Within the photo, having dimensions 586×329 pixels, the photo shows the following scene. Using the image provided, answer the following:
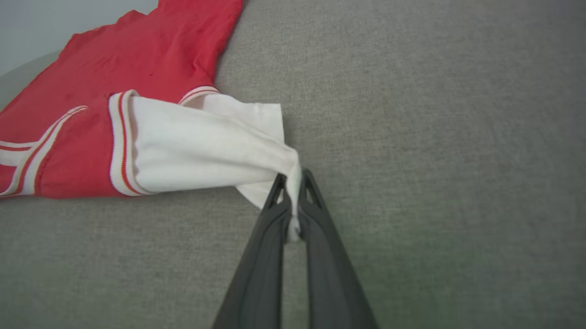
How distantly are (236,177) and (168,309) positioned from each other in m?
0.086

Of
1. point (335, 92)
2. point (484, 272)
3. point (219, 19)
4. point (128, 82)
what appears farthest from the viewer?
point (219, 19)

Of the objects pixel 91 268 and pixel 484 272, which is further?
pixel 91 268

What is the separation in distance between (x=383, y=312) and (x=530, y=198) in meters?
0.096

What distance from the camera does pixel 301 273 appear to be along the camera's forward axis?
117 millimetres

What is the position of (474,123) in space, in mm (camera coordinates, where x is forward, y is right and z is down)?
(132, 111, -23)

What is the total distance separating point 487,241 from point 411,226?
0.117ft

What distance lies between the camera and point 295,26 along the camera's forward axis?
218mm

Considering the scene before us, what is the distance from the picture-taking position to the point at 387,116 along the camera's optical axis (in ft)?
0.481

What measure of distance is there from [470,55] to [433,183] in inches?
4.36

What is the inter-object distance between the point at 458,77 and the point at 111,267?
266 millimetres

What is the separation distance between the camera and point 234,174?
0.405 feet

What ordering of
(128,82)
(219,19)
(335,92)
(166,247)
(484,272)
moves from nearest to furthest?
1. (484,272)
2. (166,247)
3. (335,92)
4. (128,82)
5. (219,19)

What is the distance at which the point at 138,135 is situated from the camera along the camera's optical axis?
0.407 feet

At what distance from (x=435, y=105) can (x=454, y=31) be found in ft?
0.280

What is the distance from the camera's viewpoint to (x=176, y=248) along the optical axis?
0.136 meters

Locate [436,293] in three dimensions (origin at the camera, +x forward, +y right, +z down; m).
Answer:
(0.103, 0.069, 0.063)

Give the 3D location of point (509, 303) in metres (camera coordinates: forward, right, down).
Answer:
(0.095, 0.100, 0.065)

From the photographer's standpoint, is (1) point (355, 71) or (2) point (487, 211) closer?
(2) point (487, 211)

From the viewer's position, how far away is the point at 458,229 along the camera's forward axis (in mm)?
112

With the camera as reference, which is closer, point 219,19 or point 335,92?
point 335,92

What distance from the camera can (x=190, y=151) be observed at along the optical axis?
0.120 metres

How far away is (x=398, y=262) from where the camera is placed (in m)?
0.111
